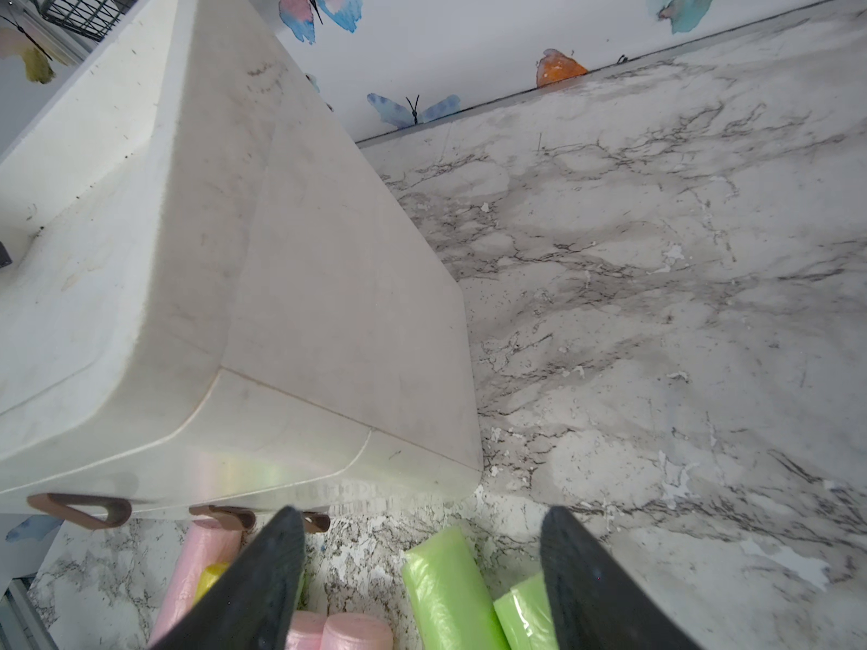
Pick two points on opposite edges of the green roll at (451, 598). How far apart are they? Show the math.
True size ≈ 4.7 cm
Edge pixels: (413, 612), (485, 586)
Apparent size = √((485 - 413)² + (612 - 586)²) = 77 px
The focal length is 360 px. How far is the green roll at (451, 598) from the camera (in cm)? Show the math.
Distance from the camera = focal length × true size / apparent size = 360 × 4.7 / 77 = 22.0 cm
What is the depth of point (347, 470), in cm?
16.6
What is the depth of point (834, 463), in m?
0.196
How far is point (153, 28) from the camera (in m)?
0.176
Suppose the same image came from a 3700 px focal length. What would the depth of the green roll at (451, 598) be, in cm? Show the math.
Distance from the camera = focal length × true size / apparent size = 3700 × 4.7 / 77 = 225.8 cm
